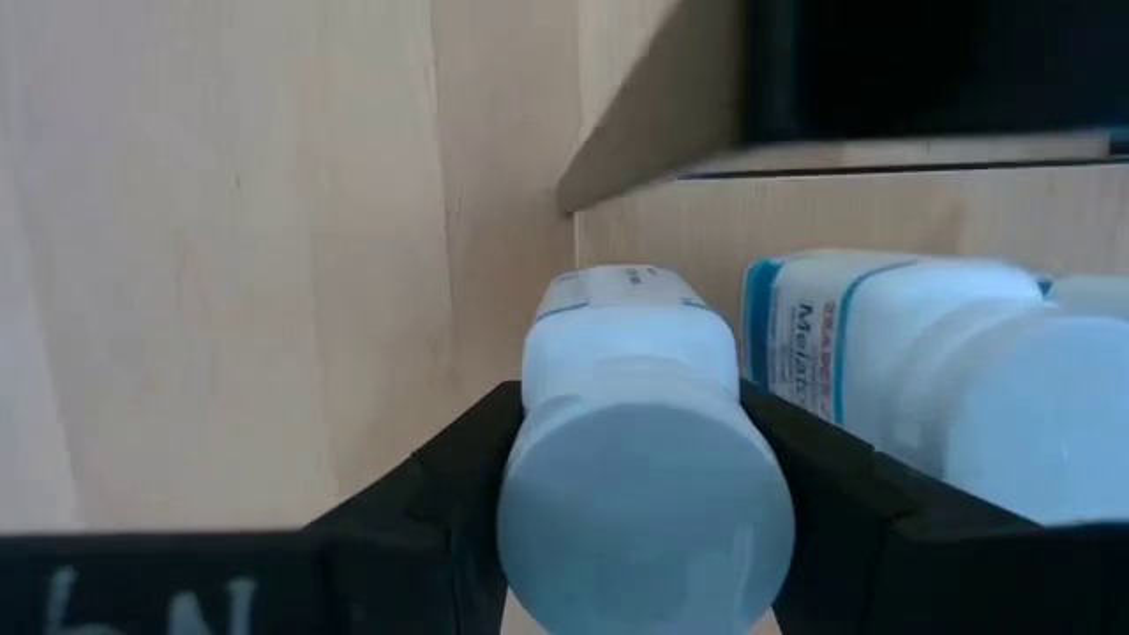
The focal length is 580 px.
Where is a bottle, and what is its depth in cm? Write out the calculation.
Pixel: (648, 522)
Endpoints: (512, 450), (770, 450)
Span in pixels = 770 - 512 = 258 px
True span ≈ 3.2 cm
Distance = focal length · true span / span in pixels = 580 · 3.2 / 258 = 7.2 cm
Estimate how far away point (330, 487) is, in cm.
20.9
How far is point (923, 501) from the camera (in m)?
0.063
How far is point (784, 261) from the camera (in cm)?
14.6
